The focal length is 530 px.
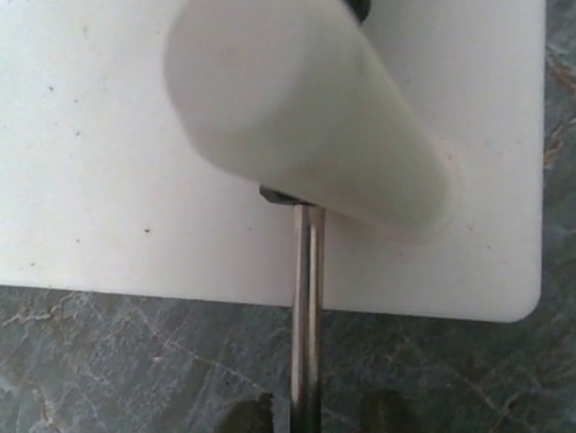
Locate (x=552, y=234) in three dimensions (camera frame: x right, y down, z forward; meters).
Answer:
(0.046, 0.003, 0.091)

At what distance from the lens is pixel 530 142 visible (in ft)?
0.273

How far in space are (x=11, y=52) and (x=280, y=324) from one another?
0.290ft

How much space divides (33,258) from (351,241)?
72mm

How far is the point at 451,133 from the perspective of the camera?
0.286ft

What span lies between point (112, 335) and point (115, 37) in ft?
0.220

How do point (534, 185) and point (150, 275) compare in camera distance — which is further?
point (150, 275)

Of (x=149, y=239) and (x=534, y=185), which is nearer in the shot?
(x=534, y=185)

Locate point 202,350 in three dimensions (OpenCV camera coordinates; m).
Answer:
(-0.019, 0.029, 0.115)

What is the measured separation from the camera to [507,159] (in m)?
0.084

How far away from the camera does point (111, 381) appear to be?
12.4cm

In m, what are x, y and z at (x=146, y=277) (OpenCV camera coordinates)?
(-0.028, 0.012, 0.106)

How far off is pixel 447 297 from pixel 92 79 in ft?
0.280

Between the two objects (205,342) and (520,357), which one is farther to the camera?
(205,342)

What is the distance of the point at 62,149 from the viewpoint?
0.384 ft

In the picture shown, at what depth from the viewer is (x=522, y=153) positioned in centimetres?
8.3

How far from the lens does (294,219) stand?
0.314 feet

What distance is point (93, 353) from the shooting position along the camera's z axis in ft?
0.416

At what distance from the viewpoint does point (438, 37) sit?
0.292 ft
